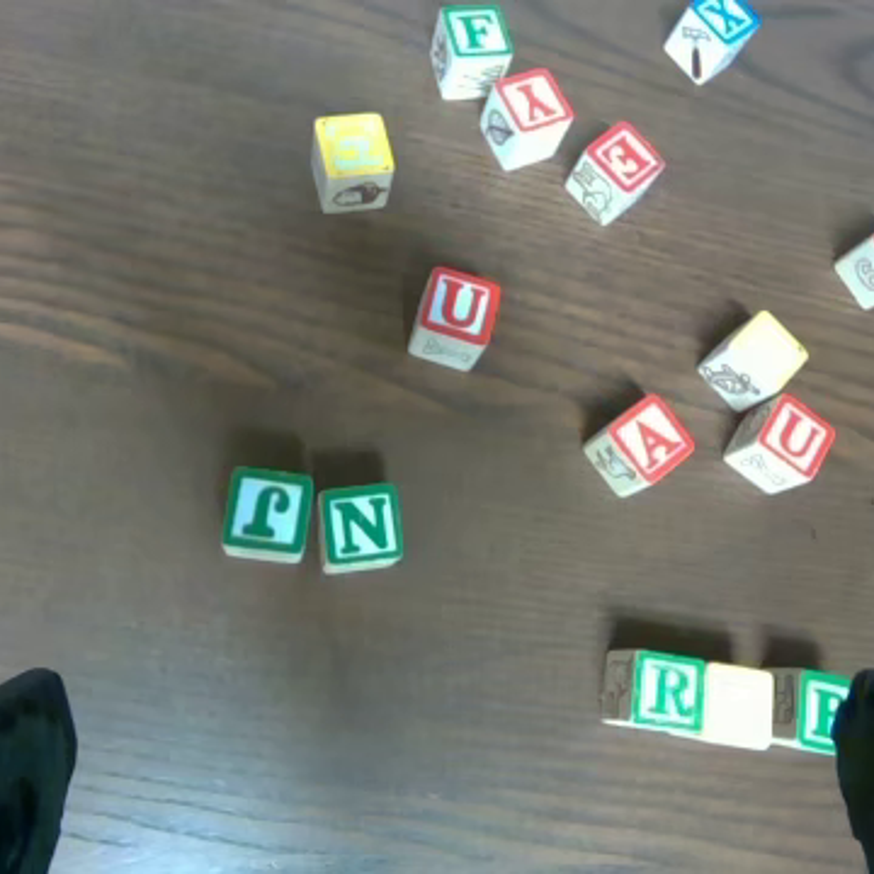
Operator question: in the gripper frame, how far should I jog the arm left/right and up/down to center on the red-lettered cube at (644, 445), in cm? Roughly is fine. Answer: 8 cm to the right, 8 cm down
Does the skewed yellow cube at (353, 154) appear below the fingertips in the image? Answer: no
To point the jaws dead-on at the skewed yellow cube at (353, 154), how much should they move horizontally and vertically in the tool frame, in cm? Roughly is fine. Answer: 4 cm to the left, 3 cm up
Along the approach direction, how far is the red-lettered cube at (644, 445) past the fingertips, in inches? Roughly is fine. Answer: 9 in
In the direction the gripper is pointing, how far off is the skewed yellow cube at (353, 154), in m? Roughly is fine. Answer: 0.29 m
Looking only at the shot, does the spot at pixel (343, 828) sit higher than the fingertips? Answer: no
